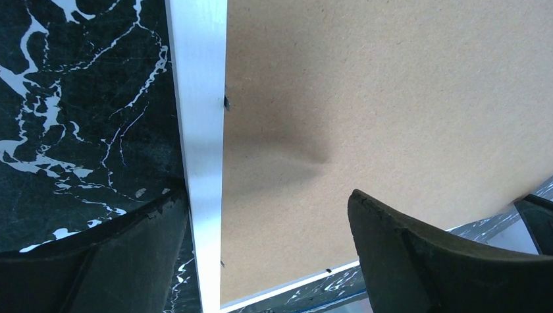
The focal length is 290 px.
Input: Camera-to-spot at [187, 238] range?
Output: Roughly 18.0 cm.
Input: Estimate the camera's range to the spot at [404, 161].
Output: Roughly 19.7 cm.
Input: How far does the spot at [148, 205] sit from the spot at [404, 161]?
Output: Roughly 16.4 cm.
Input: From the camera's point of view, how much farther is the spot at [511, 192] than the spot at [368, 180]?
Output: Roughly 16.5 cm.
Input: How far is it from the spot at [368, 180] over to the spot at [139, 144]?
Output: Roughly 14.7 cm.
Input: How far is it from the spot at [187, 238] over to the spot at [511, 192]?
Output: Roughly 40.0 cm.
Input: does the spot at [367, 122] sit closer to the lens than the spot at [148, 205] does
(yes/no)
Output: No.
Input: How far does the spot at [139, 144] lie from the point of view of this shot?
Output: Roughly 11.6 cm.
